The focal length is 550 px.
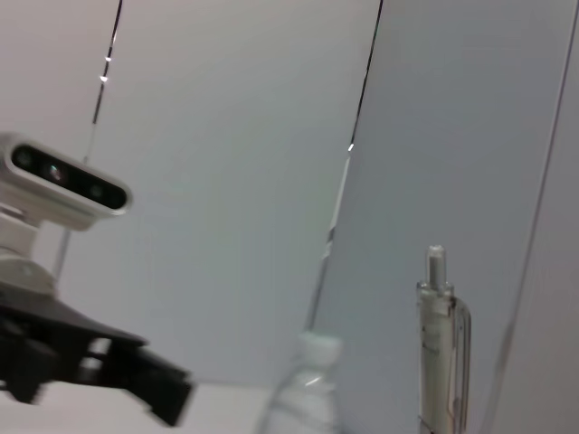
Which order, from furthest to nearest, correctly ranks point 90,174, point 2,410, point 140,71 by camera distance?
point 140,71 → point 2,410 → point 90,174

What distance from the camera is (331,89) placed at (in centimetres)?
89.9

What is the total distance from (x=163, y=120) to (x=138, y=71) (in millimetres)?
74

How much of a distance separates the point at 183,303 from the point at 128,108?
29.6cm

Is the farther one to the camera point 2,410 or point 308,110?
point 308,110

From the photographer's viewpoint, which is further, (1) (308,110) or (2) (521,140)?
(1) (308,110)

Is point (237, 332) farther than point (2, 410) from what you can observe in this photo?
Yes

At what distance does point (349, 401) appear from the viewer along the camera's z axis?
0.78m

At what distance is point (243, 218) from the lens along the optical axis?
0.86 m

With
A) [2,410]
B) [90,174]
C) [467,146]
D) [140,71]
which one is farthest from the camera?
[140,71]

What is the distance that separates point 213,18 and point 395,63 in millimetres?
283

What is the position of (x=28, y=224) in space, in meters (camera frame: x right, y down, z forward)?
(-0.174, 0.004, 0.360)

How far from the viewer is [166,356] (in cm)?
82.4

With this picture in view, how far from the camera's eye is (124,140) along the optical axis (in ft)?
2.54

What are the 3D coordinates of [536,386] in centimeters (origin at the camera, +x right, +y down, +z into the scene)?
(23.0, 16.1, 52.9)

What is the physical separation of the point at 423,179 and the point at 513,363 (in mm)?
274

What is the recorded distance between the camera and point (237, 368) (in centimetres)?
87.4

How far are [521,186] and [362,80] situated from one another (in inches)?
15.91

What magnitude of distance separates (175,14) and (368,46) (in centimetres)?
32.0

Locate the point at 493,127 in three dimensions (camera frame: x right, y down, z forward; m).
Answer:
(0.230, -0.106, 0.643)

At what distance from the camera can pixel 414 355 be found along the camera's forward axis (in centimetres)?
68.6

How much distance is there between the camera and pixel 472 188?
656 millimetres

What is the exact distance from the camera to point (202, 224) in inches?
32.74
